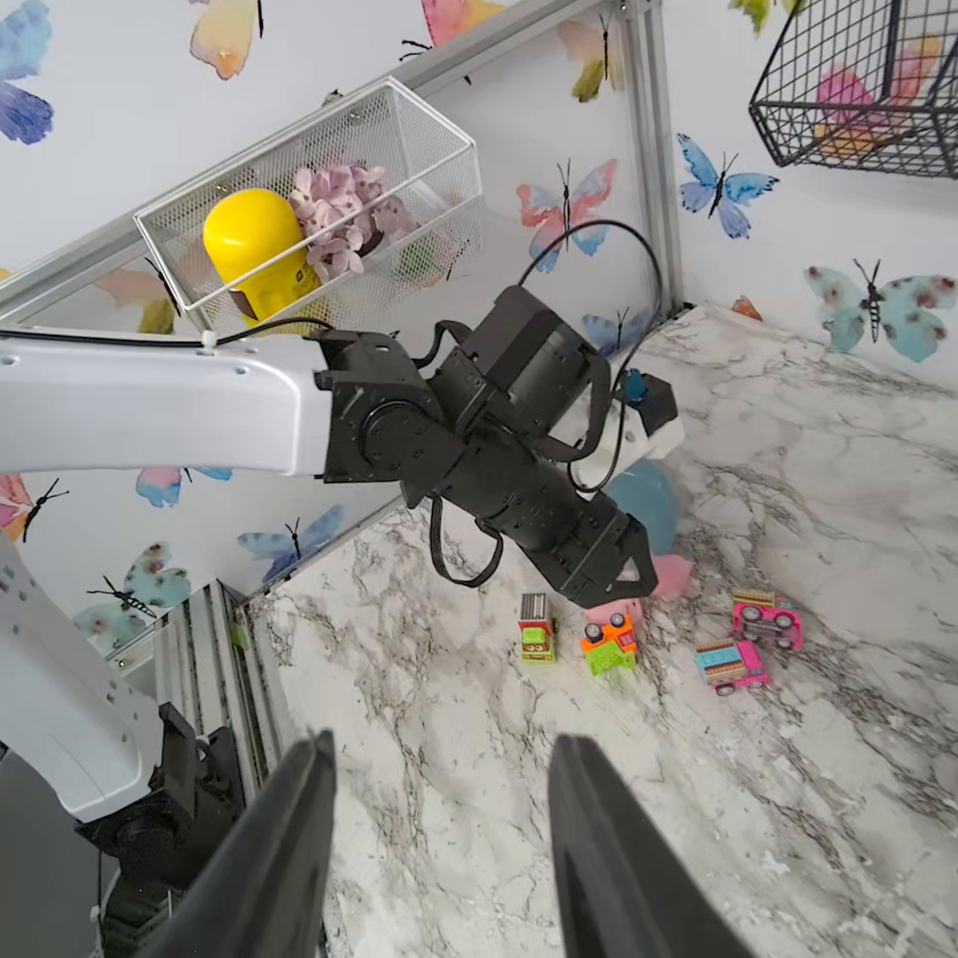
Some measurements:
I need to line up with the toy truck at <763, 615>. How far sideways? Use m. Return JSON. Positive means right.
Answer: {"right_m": 0.262}
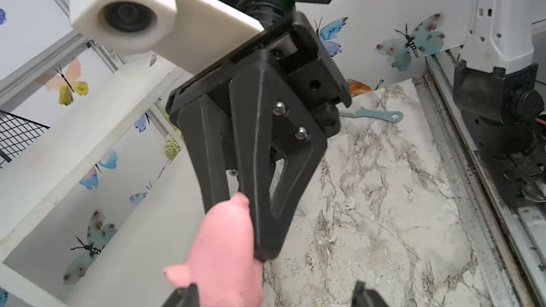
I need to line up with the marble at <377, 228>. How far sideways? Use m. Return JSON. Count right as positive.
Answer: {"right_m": 0.164}
